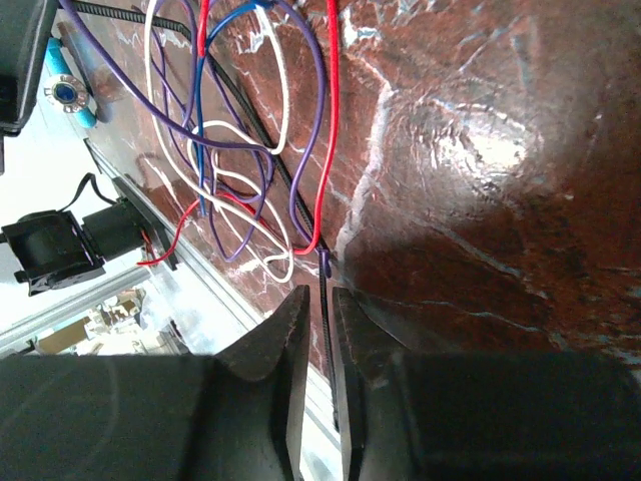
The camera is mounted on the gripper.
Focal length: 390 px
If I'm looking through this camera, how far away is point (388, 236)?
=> 0.115 m
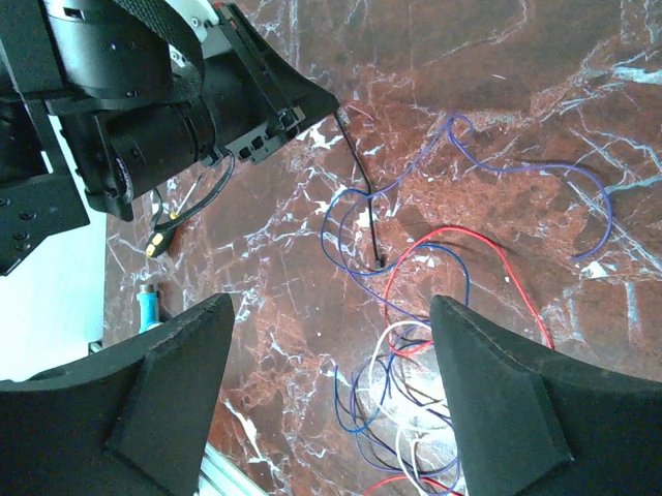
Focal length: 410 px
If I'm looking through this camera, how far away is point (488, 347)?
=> 0.092 m
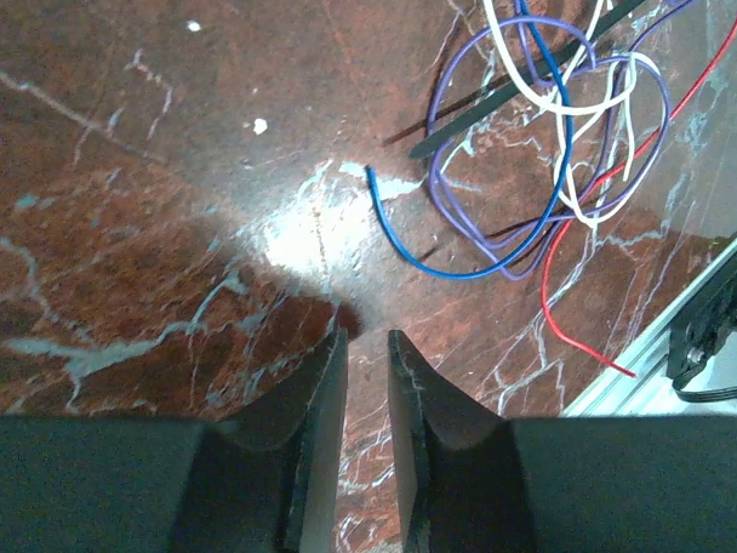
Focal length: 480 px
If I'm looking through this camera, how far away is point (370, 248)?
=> 0.147 m
